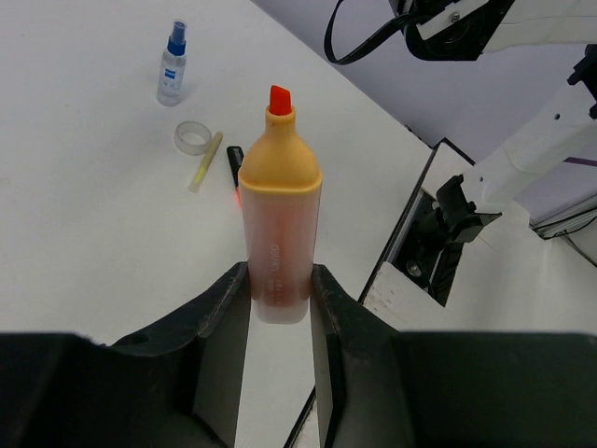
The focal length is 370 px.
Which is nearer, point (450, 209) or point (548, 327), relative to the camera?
point (450, 209)

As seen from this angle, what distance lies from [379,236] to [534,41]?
37.9 centimetres

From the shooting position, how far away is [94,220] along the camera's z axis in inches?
17.02

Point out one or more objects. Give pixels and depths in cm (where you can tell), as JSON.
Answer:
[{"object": "clear tape roll", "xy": [191, 138]}, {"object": "small blue-capped bottle", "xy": [172, 75], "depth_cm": 50.7}]

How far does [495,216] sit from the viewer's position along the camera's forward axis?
0.53 metres

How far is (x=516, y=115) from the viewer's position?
2.374 ft

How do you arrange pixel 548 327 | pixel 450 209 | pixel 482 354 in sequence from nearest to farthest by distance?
pixel 482 354, pixel 450 209, pixel 548 327

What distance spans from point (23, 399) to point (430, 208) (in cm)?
71.3

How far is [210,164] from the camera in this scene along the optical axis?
53.7cm

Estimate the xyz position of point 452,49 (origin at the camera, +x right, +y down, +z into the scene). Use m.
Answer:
(0.106, -0.120, 0.242)

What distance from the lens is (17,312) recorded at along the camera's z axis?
1.182ft

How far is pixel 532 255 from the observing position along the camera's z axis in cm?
76.8

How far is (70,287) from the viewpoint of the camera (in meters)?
0.39

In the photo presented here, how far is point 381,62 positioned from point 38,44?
2.038ft

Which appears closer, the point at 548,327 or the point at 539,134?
the point at 539,134

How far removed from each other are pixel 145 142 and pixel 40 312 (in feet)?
0.84

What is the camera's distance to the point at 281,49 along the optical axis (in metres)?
0.74

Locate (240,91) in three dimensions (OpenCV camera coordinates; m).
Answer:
(-0.096, -0.242, 0.635)
